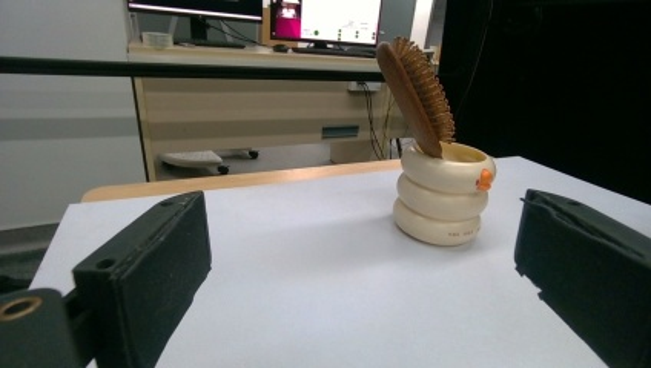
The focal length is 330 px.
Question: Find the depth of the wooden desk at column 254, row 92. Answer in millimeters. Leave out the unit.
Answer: 1454

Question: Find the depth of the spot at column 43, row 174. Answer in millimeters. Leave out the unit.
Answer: 1228

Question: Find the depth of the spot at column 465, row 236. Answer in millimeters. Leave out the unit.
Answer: 368

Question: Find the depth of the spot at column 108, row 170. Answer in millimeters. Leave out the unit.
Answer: 1311

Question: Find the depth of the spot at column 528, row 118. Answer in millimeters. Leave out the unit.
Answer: 1476

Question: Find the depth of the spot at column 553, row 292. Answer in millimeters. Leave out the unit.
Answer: 81

